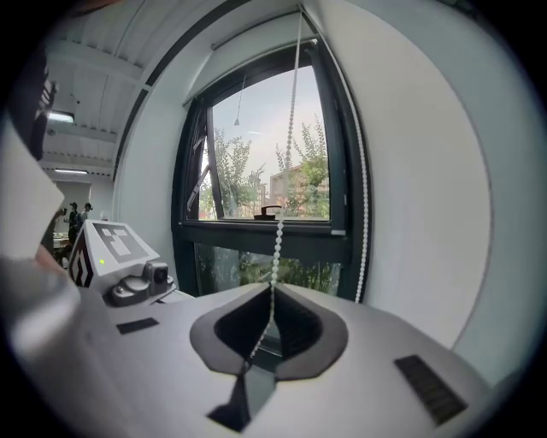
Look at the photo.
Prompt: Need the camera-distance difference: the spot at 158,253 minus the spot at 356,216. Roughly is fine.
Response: The spot at 158,253 sits 24 centimeters further back.

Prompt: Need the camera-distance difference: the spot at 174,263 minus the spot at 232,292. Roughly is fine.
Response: The spot at 174,263 sits 45 centimeters further back.

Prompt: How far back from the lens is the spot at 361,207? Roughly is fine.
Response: About 23 centimeters from the camera.

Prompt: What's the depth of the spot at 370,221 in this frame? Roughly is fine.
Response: 22 centimeters.

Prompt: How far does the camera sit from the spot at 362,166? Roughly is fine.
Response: It's about 22 centimeters away.

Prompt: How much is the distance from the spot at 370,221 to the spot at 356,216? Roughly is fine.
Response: It's about 3 centimeters.

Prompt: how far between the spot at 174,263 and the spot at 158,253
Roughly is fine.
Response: approx 10 centimeters

